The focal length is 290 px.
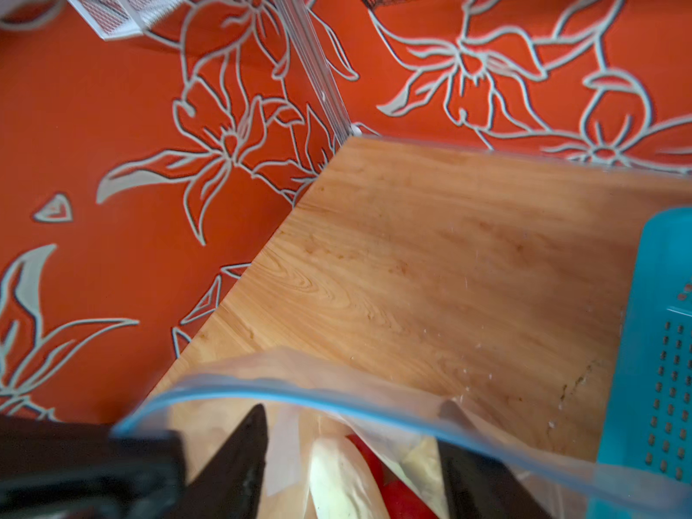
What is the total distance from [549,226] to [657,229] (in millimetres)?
144

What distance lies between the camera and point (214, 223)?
566mm

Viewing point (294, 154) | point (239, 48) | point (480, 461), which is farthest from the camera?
point (294, 154)

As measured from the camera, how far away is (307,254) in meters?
0.537

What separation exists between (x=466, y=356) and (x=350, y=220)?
293mm

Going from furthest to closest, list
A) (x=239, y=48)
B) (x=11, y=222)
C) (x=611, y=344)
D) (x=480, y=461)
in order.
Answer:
1. (x=239, y=48)
2. (x=11, y=222)
3. (x=611, y=344)
4. (x=480, y=461)

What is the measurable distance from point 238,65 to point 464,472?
611 mm

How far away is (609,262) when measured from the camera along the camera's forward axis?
0.333 meters

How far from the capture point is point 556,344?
315mm

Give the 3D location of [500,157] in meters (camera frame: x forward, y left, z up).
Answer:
(0.477, -0.261, 0.162)

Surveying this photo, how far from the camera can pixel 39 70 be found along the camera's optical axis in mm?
349

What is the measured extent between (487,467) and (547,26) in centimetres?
46.6

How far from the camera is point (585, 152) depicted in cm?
41.9

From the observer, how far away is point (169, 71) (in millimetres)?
440

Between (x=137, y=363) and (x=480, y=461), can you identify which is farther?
(x=137, y=363)

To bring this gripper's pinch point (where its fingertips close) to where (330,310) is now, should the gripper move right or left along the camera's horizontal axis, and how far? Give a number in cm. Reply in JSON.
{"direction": "left", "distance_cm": 2.5}

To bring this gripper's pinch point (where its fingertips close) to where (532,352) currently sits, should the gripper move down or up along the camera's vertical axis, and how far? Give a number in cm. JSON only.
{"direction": "down", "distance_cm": 4.9}

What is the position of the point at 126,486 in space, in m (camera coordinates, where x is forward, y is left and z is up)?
(0.071, 0.051, -0.049)

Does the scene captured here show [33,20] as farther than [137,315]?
No

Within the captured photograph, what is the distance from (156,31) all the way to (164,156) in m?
0.162

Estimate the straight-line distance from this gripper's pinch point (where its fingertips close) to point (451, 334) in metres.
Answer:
0.302

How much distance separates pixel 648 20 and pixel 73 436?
516mm

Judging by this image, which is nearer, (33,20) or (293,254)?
(33,20)

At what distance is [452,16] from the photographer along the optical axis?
0.394m

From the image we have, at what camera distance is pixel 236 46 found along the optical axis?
0.496 meters

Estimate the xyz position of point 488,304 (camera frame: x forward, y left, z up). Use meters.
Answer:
(0.365, -0.181, -0.053)

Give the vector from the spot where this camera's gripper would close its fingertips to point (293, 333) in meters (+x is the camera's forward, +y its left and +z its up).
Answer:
(0.365, 0.084, -0.060)
